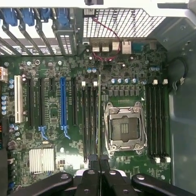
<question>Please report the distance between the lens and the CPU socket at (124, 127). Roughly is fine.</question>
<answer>31 cm from the camera.</answer>
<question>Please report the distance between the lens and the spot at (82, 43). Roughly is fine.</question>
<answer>29 cm from the camera.</answer>
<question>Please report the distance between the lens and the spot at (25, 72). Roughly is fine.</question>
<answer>30 cm from the camera.</answer>
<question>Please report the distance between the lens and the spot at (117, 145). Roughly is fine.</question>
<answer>31 cm from the camera.</answer>
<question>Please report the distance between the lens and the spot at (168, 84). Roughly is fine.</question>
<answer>33 cm from the camera.</answer>
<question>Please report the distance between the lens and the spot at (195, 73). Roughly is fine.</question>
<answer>25 cm from the camera.</answer>
